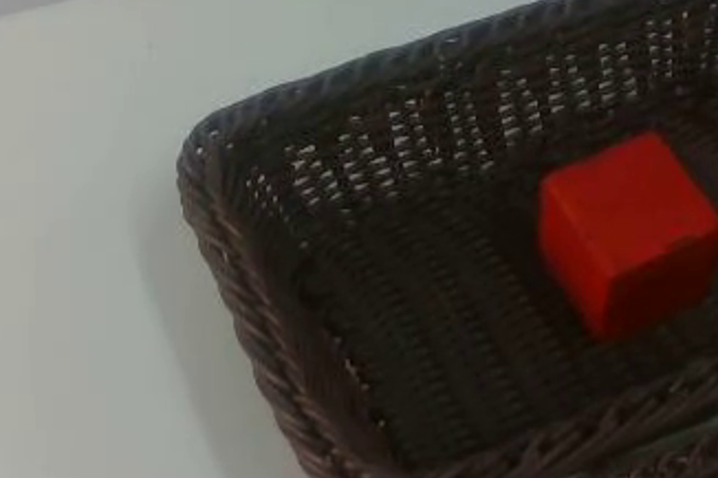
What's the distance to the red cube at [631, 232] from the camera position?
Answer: 48.2 centimetres from the camera.
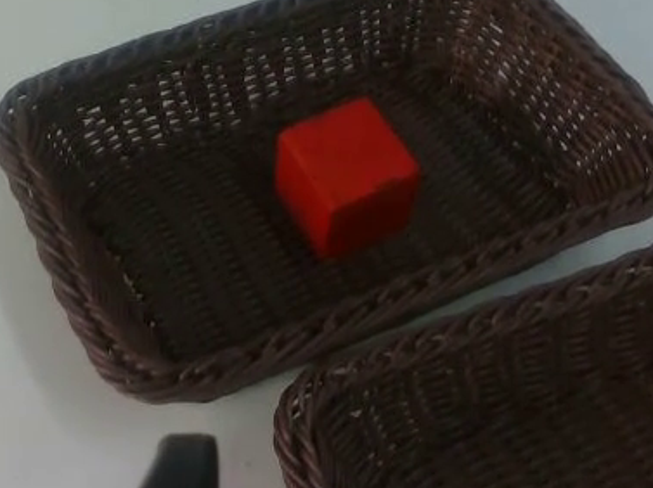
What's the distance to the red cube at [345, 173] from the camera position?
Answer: 48.5 centimetres from the camera.
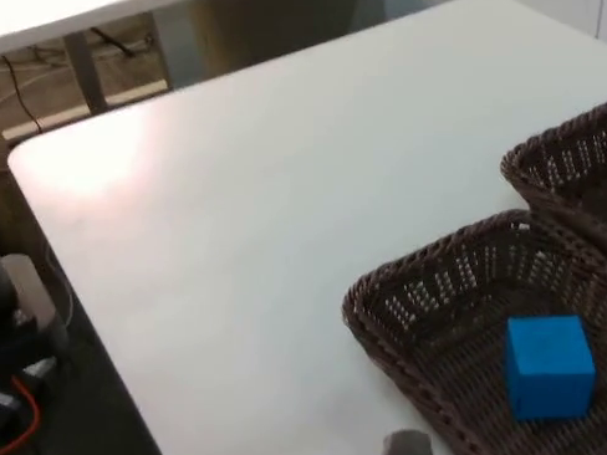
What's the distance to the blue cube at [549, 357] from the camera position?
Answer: 49.4 centimetres from the camera.
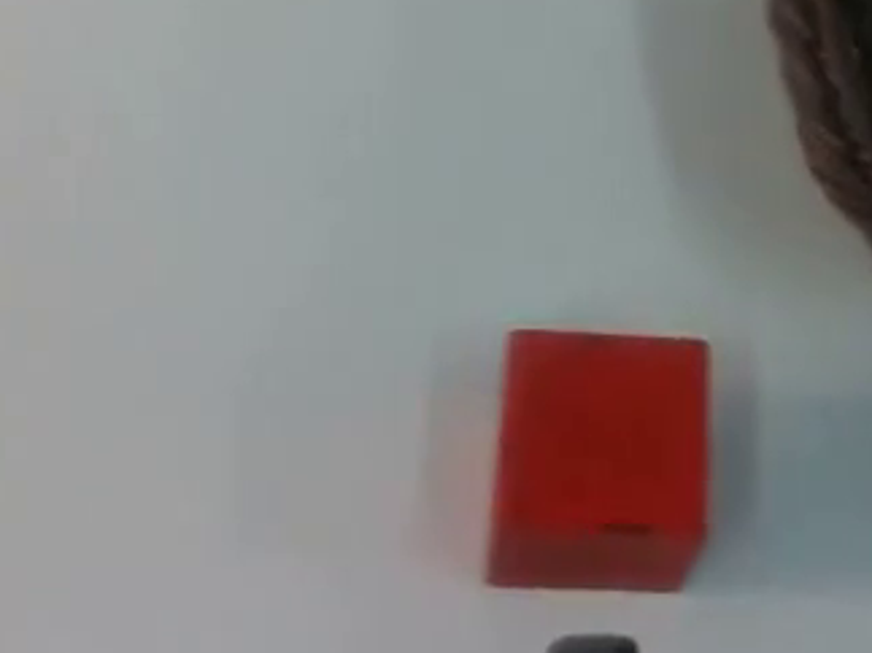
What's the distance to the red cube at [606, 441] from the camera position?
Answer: 37.8 centimetres from the camera.
